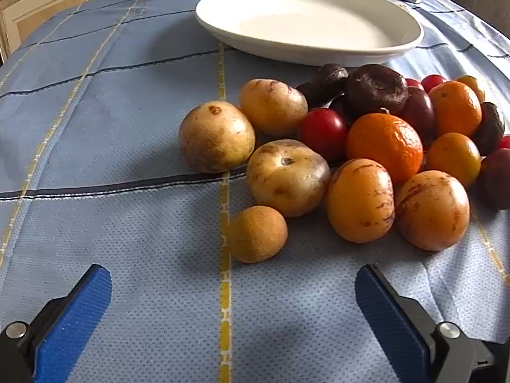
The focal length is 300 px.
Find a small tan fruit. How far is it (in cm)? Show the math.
Location: (256, 236)
Opposite edges: (227, 243), (286, 224)
Apparent span = sqrt((286 - 227)^2 + (243 - 224)^2) = 62 px
Real span ≈ 2.8 cm
Depth = focal length * real span / apparent span = 300 * 2.8 / 62 = 13.5 cm
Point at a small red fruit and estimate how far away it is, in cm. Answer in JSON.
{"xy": [321, 131], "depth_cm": 16.5}
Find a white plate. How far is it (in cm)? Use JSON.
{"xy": [297, 21], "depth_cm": 31.3}
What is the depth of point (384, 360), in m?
0.099
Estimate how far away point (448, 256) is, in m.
0.127
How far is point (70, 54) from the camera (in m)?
0.344
